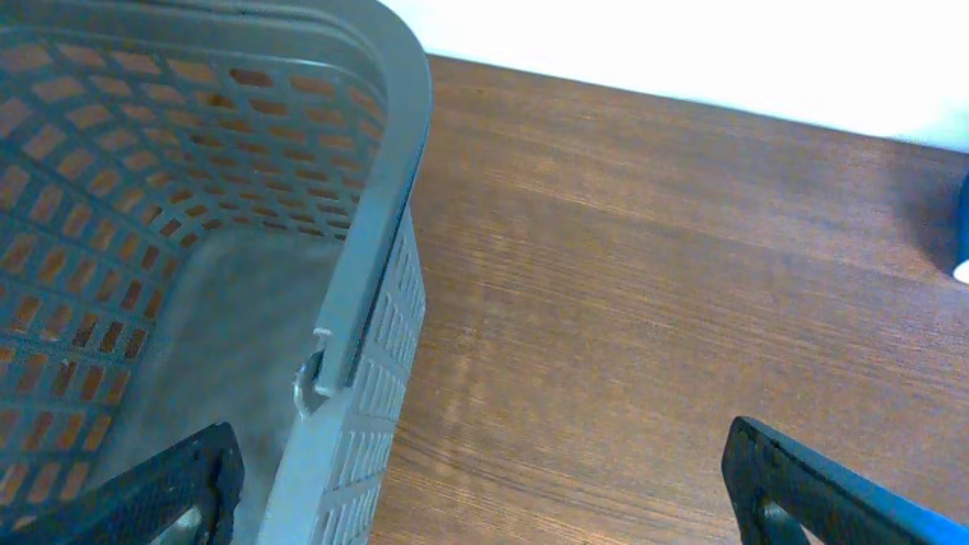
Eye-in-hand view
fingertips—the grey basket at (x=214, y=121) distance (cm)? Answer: 31.2 cm
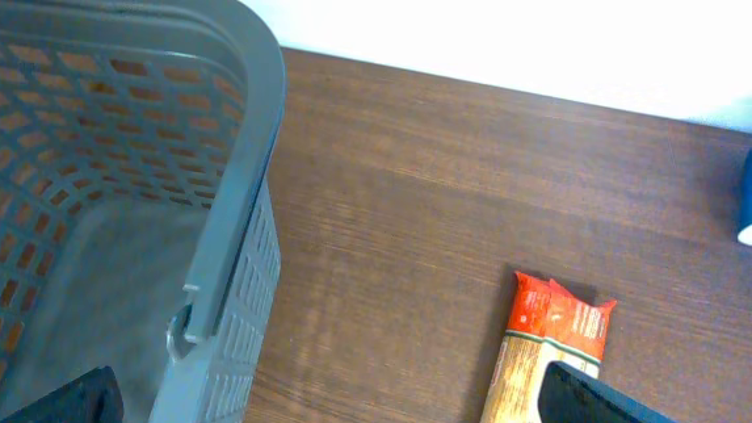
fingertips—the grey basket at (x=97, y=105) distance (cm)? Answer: 31.3 cm
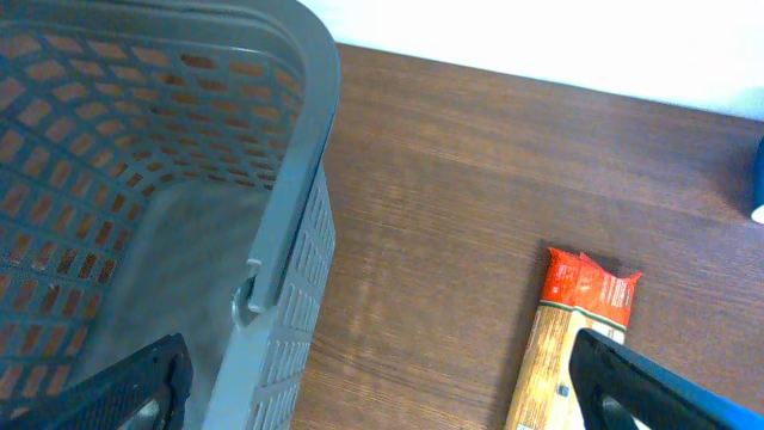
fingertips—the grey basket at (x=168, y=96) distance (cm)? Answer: 31.3 cm
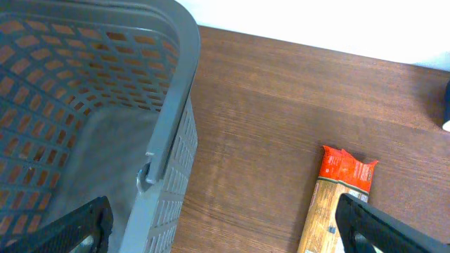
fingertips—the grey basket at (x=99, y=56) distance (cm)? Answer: 31.2 cm
